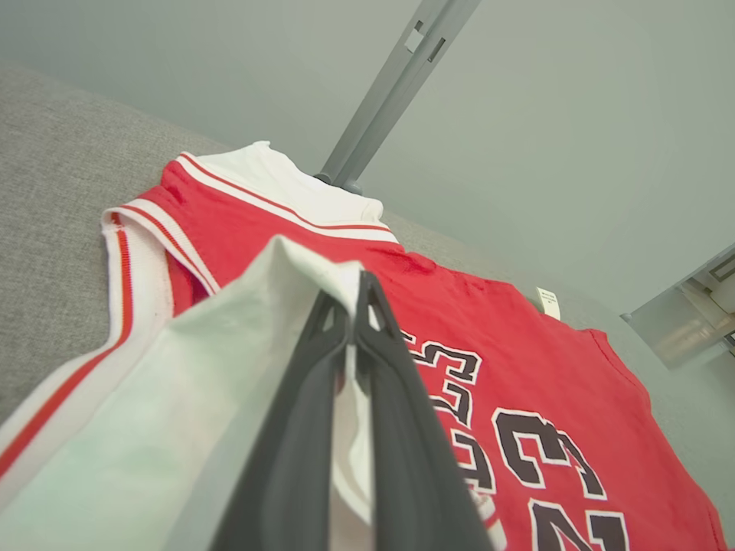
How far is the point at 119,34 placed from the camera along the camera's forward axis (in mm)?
344

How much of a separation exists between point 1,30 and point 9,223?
0.366 metres

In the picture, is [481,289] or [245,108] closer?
[481,289]

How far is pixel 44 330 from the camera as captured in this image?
0.113 meters

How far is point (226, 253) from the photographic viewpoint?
6.74 inches

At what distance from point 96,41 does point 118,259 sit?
356mm

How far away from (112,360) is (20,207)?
78 mm

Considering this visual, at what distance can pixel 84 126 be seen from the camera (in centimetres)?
18.4

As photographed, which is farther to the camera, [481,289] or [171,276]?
[481,289]

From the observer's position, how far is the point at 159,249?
15.2 cm

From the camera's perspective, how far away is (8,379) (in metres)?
0.099

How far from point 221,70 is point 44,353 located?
376 millimetres

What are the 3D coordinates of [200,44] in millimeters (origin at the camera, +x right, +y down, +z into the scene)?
(-173, -242, 368)

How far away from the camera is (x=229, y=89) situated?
400 millimetres

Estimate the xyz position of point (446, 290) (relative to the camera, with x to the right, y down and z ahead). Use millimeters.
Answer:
(55, 10, 266)

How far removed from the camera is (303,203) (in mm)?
240

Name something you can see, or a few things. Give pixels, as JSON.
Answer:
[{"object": "white cloth", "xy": [209, 367]}]

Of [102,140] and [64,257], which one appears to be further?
[102,140]
